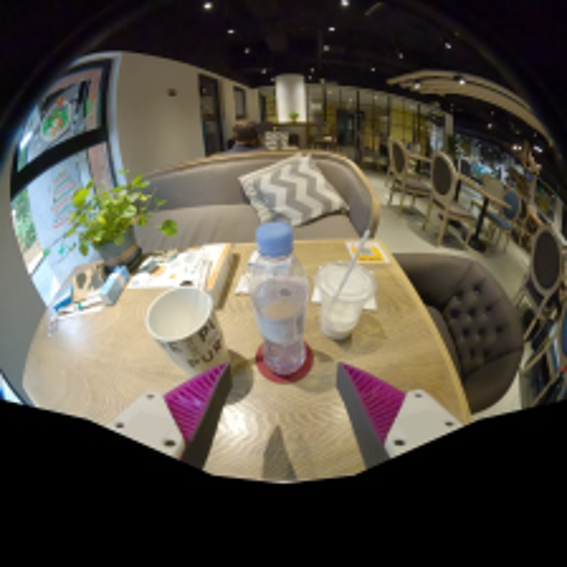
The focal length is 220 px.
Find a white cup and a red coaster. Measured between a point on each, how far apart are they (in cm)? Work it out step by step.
White cup: at (340, 317), depth ~ 31.1 cm
Red coaster: at (307, 365), depth ~ 32.0 cm
Difference across the image ~ 8.9 cm
Depth difference = 32.0 - 31.1 = 0.9 cm
Distance = sqrt(difference across the image**2 + depth difference**2) = sqrt(8.9**2 + 0.9**2) = 8.9 cm
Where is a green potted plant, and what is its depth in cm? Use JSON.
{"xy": [102, 218], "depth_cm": 38.8}
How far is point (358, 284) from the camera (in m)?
0.299
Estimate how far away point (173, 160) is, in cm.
213.8
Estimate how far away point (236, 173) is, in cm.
126.4
